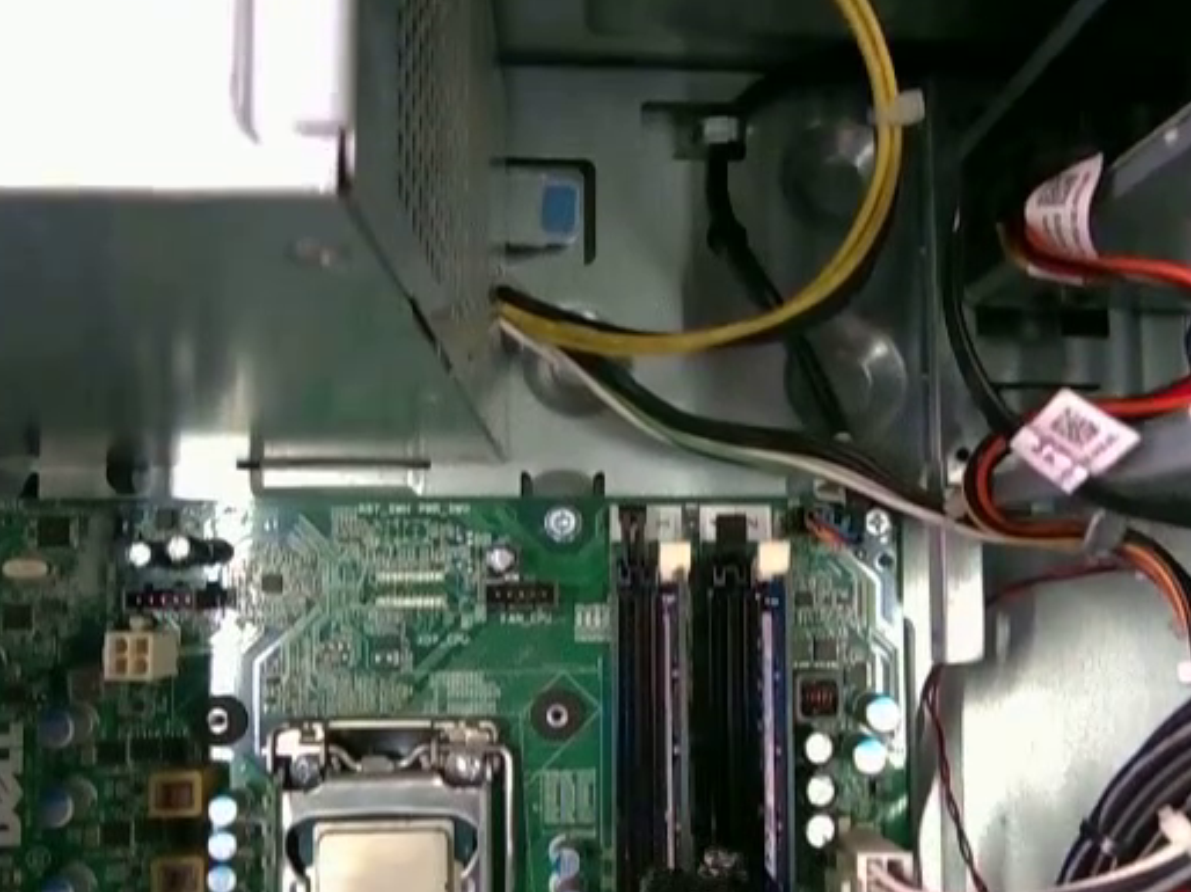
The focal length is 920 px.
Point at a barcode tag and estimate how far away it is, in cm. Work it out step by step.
Pixel: (1069, 443)
Opposite edges: (1043, 409), (1104, 470)
Span in pixels = √((1104 − 1043)² + (470 − 409)²) = 86 px
True span ≈ 1.4 cm
Distance from the camera = focal length × true span ÷ span in pixels = 920 × 1.4 ÷ 86 = 15.0 cm
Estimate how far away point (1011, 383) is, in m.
0.22
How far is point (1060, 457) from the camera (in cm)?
15.1
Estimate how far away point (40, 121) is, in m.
0.07
